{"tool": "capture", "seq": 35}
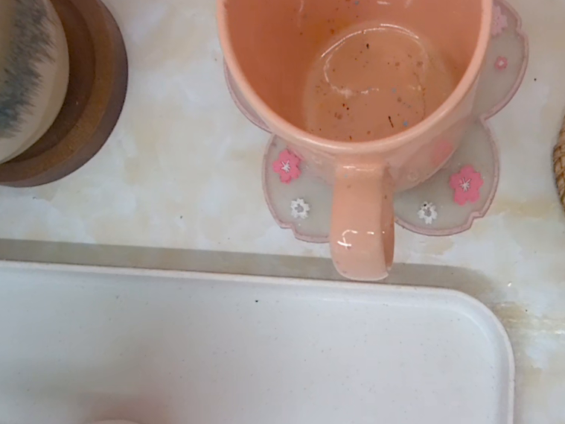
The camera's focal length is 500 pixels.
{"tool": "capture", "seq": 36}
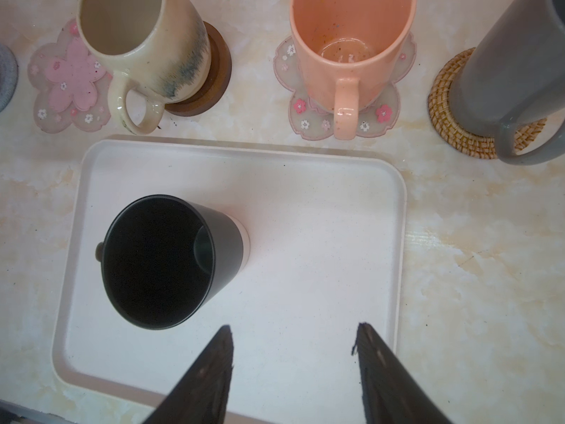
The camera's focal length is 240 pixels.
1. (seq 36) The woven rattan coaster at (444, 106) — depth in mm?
228
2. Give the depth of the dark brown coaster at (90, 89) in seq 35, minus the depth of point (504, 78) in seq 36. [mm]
129
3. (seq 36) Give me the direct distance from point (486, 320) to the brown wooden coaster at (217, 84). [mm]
359
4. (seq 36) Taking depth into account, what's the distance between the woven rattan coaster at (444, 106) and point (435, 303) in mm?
183
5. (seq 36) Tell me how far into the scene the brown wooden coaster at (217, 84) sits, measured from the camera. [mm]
274
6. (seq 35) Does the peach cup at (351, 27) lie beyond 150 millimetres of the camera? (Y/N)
Y
